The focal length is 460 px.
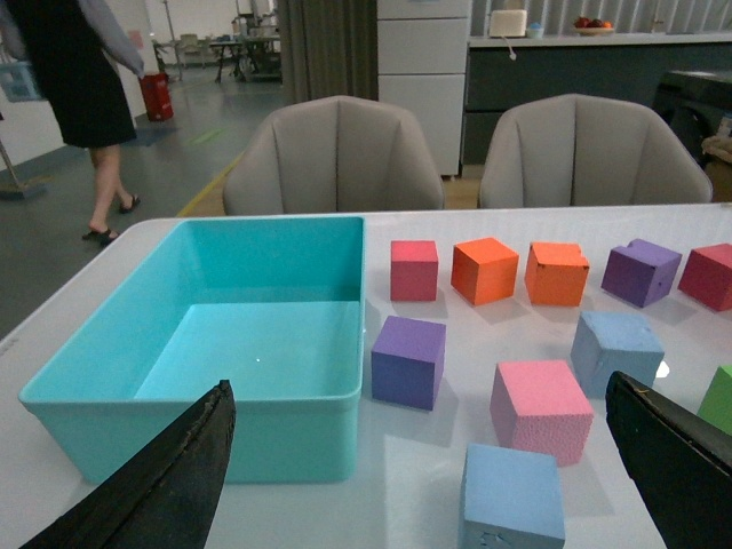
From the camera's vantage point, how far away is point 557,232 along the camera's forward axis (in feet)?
2.548

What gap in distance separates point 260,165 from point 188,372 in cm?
65.3

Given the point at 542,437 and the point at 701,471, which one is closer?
the point at 701,471

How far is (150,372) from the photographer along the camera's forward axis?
0.484m

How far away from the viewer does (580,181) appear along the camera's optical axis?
3.447ft

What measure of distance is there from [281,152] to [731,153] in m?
1.646

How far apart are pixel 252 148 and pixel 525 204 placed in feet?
2.088

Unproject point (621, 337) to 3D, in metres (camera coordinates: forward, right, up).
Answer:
(0.410, 0.232, -0.052)

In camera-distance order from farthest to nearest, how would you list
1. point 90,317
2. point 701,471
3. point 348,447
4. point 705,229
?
point 705,229 → point 90,317 → point 348,447 → point 701,471

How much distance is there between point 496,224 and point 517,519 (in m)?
0.614

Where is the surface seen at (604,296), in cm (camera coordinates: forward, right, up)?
(59.1, 31.1, -2.1)

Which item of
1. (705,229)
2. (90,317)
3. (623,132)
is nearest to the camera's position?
(90,317)

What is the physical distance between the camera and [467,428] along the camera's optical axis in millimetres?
409

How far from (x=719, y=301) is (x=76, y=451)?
68.7 cm

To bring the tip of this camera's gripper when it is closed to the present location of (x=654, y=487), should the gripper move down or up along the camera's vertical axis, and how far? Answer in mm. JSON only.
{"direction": "down", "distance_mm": 18}

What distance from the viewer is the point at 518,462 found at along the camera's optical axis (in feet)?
0.990

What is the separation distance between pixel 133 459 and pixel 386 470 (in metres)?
0.327

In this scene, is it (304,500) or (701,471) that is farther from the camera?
(304,500)

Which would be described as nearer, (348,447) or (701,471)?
(701,471)

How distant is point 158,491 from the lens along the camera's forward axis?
0.069 meters

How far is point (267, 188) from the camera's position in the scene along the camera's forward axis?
41.10 inches

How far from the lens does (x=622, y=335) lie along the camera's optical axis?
41.3 centimetres

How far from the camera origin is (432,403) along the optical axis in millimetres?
414

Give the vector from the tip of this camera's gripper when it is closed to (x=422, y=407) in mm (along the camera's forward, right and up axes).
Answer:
(321, 44, -96)

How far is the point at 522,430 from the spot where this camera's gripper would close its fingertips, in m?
0.282

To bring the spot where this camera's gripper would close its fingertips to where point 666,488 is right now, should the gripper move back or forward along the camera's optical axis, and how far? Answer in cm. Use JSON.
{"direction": "back", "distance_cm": 1.9}

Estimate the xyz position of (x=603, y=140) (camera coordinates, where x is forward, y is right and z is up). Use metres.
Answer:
(1.017, 0.533, 0.316)
